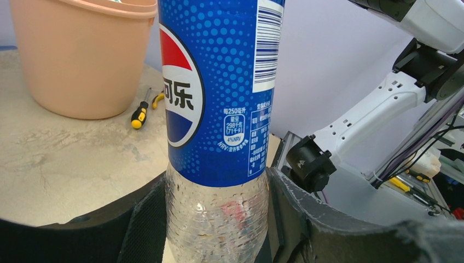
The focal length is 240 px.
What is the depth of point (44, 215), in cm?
32.3
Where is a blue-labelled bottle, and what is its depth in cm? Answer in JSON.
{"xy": [219, 35], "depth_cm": 7.9}
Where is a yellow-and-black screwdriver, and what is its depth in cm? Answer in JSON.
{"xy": [139, 115], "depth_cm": 52.7}
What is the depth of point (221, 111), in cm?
9.0
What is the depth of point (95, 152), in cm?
43.6
